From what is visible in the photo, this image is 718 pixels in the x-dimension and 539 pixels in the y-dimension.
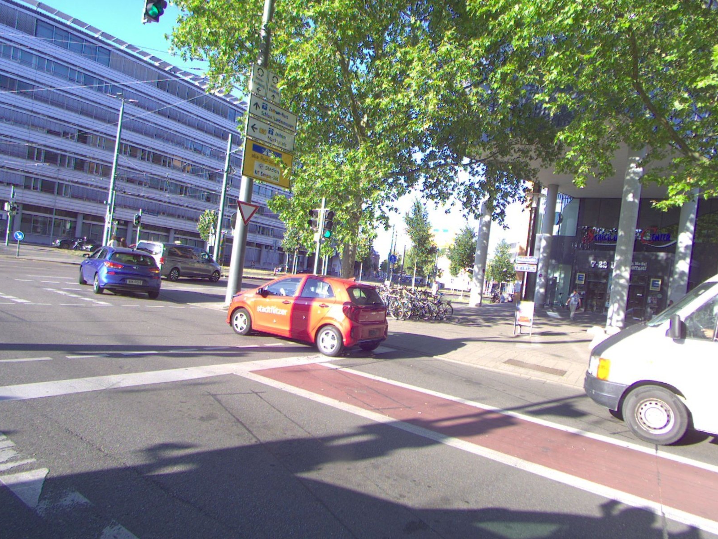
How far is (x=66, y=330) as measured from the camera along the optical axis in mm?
7775

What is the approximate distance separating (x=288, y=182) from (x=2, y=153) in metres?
50.5

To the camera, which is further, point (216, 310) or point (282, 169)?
point (282, 169)

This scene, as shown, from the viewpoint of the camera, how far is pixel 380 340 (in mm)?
8967

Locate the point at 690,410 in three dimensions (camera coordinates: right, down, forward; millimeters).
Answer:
(4188, 1707, 5370)

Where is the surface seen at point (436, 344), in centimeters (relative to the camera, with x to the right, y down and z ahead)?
(199, 184, 1114)

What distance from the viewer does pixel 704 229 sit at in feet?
118

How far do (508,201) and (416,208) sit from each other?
16.2 meters

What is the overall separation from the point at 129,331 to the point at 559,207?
39.2 meters

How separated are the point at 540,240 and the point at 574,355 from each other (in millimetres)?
29485

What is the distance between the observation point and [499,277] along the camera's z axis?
5257 cm

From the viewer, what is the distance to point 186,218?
67041mm

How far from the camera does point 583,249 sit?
37195mm

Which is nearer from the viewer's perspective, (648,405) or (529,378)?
(648,405)

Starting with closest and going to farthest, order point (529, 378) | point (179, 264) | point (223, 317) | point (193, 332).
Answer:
point (529, 378) < point (193, 332) < point (223, 317) < point (179, 264)

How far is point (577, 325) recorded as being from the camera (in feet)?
78.0

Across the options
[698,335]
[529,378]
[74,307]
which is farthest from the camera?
[74,307]

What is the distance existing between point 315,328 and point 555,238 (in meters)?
35.2

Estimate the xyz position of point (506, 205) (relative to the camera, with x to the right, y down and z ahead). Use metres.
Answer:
(6.61, -2.74, 19.62)

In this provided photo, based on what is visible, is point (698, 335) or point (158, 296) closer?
point (698, 335)

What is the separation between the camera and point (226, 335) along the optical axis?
9.61m

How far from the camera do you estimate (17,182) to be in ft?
168

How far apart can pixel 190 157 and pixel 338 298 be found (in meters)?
65.2
